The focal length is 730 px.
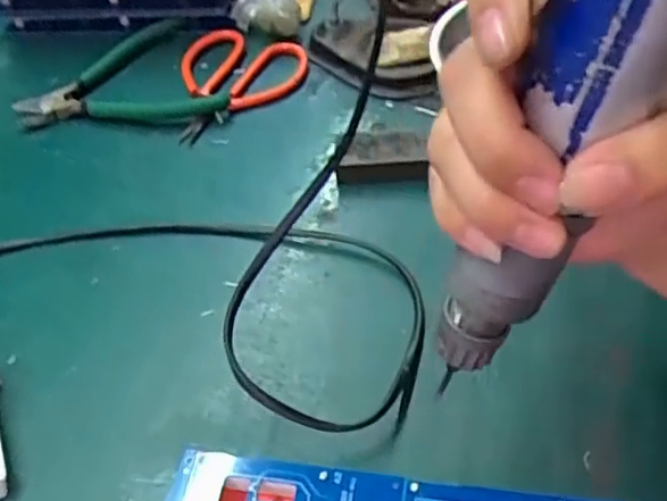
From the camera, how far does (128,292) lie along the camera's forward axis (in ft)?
1.325

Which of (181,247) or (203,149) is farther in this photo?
(203,149)

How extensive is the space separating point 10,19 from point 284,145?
0.925 feet

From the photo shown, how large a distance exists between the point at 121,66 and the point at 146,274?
8.17 inches

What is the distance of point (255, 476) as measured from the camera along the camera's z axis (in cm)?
30.4

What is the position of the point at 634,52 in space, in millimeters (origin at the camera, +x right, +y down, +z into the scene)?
(73, -48, 176)

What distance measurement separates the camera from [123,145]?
0.491m

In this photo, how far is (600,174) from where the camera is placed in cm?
18.8

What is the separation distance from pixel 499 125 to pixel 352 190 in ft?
0.806

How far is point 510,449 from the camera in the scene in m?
0.324

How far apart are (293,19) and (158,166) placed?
0.157m

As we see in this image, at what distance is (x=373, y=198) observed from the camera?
429 millimetres

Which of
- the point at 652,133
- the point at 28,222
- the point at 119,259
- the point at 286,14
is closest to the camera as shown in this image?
the point at 652,133

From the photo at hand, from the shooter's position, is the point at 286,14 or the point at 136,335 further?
the point at 286,14

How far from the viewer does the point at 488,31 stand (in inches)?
7.14

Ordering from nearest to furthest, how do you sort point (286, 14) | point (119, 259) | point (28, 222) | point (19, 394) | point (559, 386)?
1. point (559, 386)
2. point (19, 394)
3. point (119, 259)
4. point (28, 222)
5. point (286, 14)

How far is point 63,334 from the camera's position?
38.9cm

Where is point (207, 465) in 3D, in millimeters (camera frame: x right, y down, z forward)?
(-53, 91, 310)

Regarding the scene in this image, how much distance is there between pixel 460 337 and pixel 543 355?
0.092 metres

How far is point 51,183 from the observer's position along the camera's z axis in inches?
19.05

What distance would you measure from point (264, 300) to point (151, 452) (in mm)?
96

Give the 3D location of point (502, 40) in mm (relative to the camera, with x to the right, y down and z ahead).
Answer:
(41, -51, 179)

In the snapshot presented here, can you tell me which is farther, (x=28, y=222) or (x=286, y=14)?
(x=286, y=14)
